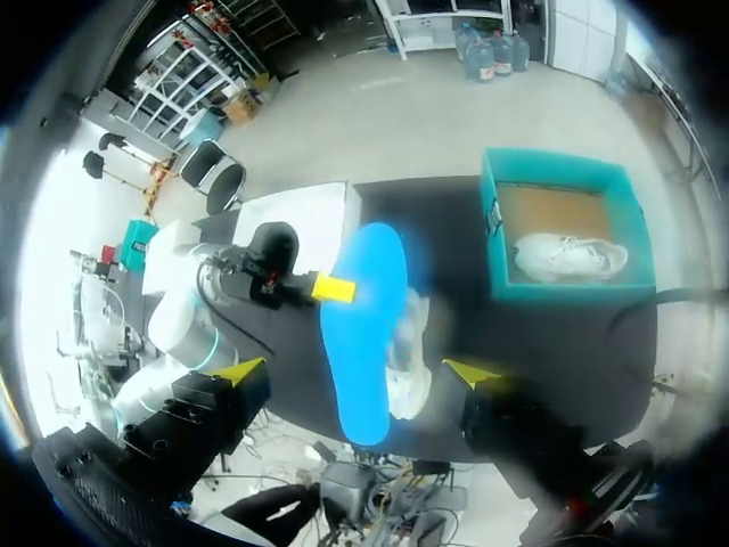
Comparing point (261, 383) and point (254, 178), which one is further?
point (254, 178)

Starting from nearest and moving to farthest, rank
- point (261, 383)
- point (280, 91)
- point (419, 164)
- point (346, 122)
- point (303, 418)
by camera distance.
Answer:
point (261, 383) → point (303, 418) → point (419, 164) → point (346, 122) → point (280, 91)

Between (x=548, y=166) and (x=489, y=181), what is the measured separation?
185 mm

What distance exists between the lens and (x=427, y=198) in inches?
22.50

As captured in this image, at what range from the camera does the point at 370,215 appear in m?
0.620

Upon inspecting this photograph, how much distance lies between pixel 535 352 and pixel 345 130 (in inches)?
78.39

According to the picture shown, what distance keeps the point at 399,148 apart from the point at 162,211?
3.766 m

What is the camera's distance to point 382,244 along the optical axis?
0.253 m

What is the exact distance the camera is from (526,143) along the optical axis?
3.859ft

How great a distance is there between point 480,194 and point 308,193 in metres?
0.443

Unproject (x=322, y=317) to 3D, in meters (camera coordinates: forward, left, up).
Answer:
(0.252, 0.037, -0.043)

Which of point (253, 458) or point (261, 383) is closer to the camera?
point (261, 383)

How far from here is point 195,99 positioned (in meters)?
2.215

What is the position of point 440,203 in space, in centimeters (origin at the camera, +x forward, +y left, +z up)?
(55.7, -20.7, 18.3)

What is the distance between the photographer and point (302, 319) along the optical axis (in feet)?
2.081

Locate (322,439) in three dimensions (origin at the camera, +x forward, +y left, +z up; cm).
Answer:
(130.7, 22.5, -106.6)

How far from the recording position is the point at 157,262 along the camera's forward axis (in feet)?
2.739

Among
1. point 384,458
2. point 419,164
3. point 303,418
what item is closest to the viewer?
point 303,418

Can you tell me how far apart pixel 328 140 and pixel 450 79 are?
1280 mm

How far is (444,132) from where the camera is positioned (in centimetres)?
141.6

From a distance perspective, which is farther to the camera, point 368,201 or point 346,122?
point 346,122

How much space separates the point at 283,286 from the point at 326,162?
1.735 meters

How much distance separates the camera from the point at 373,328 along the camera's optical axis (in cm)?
22.8
